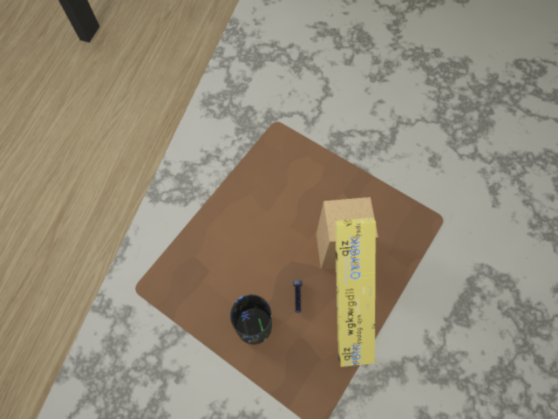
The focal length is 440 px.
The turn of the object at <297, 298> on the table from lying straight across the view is 90 degrees.
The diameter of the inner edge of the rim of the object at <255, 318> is 4.4 cm.
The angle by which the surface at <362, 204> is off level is 0 degrees.
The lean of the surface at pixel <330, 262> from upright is 0 degrees.
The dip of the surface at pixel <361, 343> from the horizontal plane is 43 degrees.
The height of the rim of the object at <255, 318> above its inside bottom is 6.8 cm.
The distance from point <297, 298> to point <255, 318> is 5.8 cm.
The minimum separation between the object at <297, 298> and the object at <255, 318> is 3.1 cm.
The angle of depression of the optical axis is 66 degrees.
